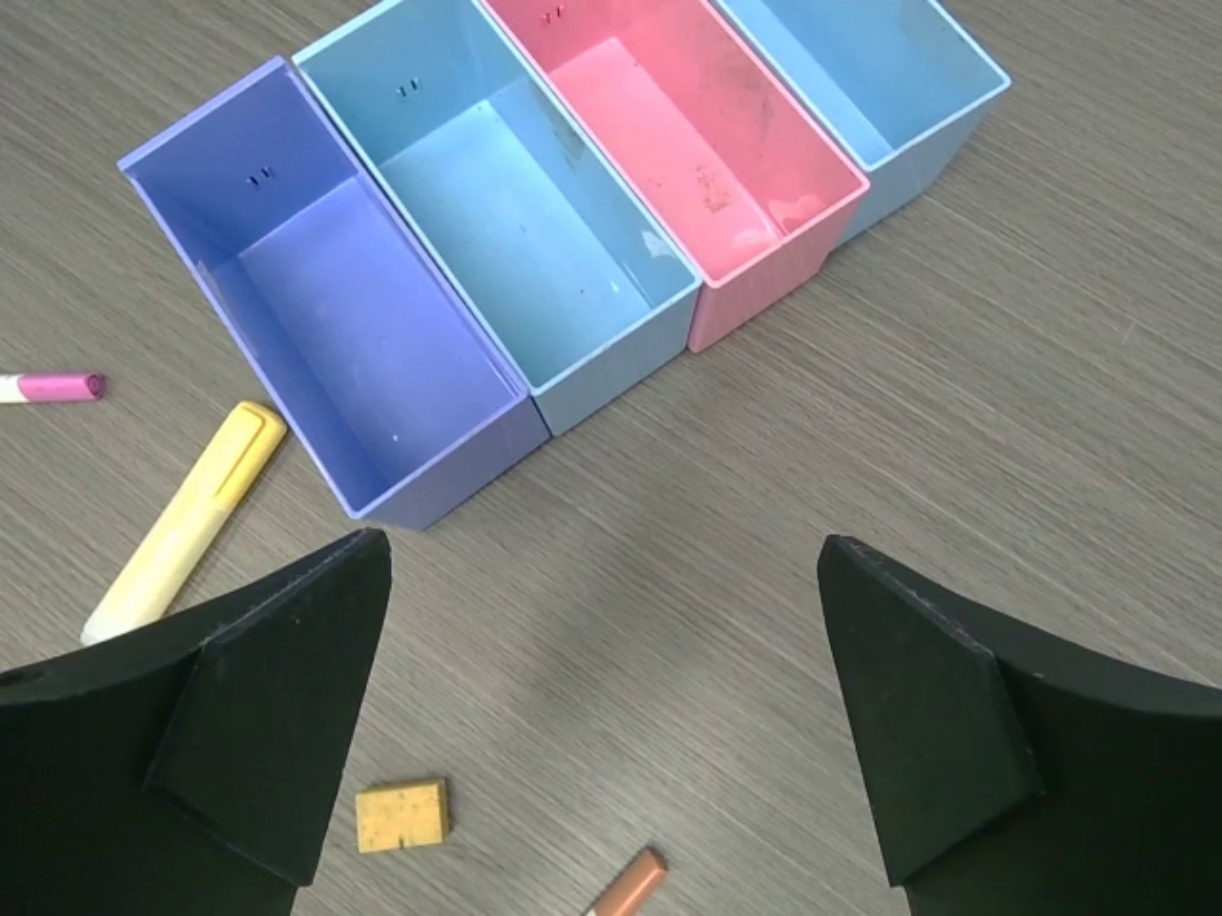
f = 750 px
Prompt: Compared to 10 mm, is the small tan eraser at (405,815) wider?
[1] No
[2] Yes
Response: [2]

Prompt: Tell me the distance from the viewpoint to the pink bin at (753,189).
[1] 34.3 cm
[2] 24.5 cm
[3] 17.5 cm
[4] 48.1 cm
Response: [1]

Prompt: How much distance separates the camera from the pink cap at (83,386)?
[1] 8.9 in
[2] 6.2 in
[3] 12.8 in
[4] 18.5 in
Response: [3]

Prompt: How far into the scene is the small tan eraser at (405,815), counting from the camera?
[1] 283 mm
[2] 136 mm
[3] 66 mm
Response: [1]

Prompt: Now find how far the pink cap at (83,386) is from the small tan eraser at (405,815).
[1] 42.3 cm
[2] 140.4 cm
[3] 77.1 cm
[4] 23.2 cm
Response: [4]

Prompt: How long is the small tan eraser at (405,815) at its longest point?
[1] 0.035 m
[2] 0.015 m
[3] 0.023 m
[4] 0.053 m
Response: [1]

